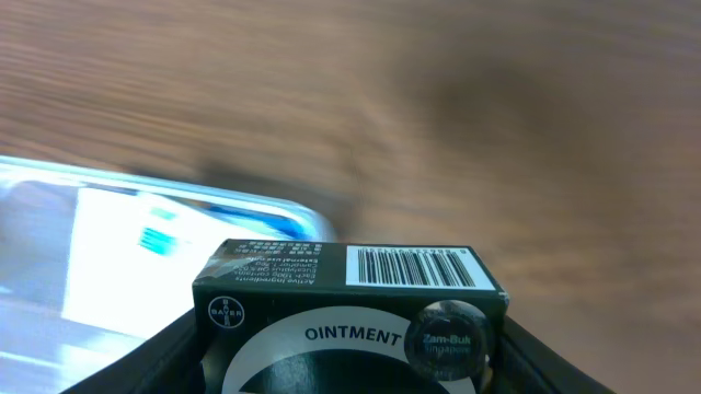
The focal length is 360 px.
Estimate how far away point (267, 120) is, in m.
0.289
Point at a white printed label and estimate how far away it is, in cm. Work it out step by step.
Location: (380, 267)
Endpoints: (346, 267), (481, 269)
Size in the image = √((481 − 346)² + (269 − 267)²) = 135 px
Actual size ≈ 3.0 cm
Distance from the camera = focal length × actual size / size in the image = 360 × 3.0 / 135 = 8.0 cm
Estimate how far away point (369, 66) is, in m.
0.285
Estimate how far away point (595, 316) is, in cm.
26.6
